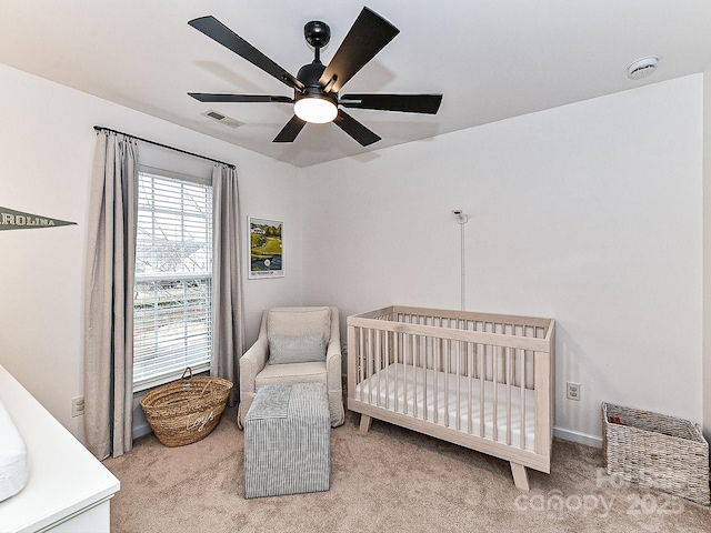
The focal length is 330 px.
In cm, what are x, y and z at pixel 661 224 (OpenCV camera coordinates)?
(197, -27, 214)

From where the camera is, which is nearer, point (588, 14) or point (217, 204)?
point (588, 14)

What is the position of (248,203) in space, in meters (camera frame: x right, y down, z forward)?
(-1.07, -0.63, 3.32)

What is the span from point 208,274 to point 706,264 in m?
3.57

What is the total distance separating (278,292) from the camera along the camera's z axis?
3.65 meters

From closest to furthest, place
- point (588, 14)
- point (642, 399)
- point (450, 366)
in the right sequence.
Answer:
point (588, 14), point (642, 399), point (450, 366)

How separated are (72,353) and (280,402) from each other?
4.79 ft

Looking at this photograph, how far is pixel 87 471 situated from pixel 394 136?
291cm

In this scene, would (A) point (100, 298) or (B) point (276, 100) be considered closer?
(B) point (276, 100)

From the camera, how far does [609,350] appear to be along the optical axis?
230cm

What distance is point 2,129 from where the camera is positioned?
6.39ft

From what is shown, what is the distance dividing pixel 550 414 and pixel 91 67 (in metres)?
3.31

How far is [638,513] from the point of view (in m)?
1.72

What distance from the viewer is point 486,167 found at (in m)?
2.75

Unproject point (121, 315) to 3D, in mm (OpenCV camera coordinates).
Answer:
(-1603, 339, 2275)

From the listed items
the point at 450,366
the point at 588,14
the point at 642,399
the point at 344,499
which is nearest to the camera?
the point at 588,14

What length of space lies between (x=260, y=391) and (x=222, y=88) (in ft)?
6.62

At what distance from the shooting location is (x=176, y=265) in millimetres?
2775

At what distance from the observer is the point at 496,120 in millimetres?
2670

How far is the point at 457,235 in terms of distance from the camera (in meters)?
2.90

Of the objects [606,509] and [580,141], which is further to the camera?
[580,141]

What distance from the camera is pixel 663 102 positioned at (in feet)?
6.93

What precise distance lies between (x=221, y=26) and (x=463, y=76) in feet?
4.93
